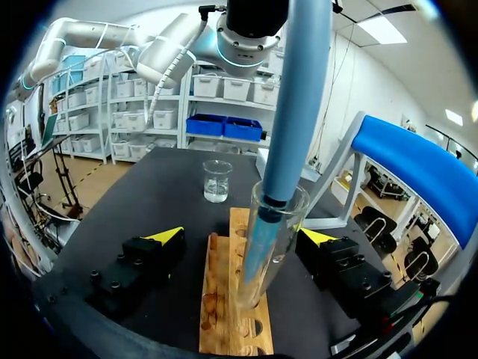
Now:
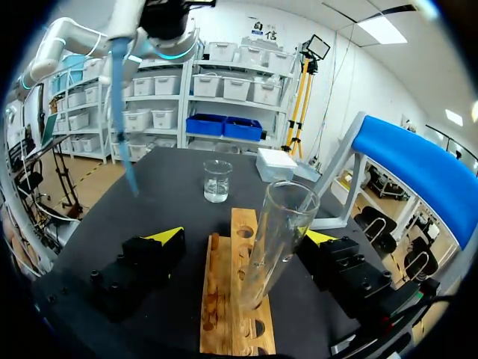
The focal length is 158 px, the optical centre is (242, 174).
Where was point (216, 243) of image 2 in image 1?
[215, 243]
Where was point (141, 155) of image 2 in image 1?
[141, 155]
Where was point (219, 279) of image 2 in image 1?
[218, 279]
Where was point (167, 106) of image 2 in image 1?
[167, 106]
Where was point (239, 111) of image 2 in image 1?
[239, 111]
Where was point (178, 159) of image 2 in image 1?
[178, 159]
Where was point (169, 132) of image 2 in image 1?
[169, 132]
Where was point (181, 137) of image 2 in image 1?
[181, 138]
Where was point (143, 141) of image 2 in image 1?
[143, 142]
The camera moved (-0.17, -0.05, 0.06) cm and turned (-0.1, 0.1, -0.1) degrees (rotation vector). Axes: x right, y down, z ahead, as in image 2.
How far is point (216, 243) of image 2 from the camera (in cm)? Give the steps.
Same point in image 1: (215, 243)
Lens distortion: too large to triangulate
Depth by eye ~ 19.6 cm
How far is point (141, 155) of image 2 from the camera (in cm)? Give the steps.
Same point in image 1: (141, 155)
Lens distortion: too large to triangulate
Depth by eye ~ 173.2 cm
